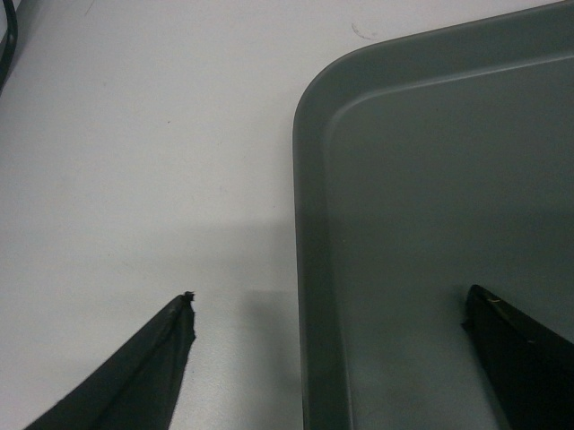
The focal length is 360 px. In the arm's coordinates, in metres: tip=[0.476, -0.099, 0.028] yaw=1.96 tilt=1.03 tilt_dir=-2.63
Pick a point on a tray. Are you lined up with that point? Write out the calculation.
Tray: at (433, 138)
Going straight down, the gripper lands at: (329, 309)
Offset right in the picture ≈ 0.041 m
Offset up in the picture ≈ 0.058 m
Picture right, in the arm's axes = (cos(yaw), sin(yaw)) = (cos(1.96), sin(1.96)) = (-0.379, 0.925)
Picture up, in the arm's axes = (-sin(yaw), cos(yaw)) = (-0.925, -0.379)
Move = offset right × picture right + offset up × picture up = 0.041 × (-0.379, 0.925) + 0.058 × (-0.925, -0.379) = (-0.069, 0.016) m
Target = tip + move = (0.476, -0.099) + (-0.069, 0.016) = (0.407, -0.083) m
Length of the move = √((-0.069)² + 0.016²) = 0.071 m
Lined up (within 0.02 m)? 0.071 ≥ 0.02, so no
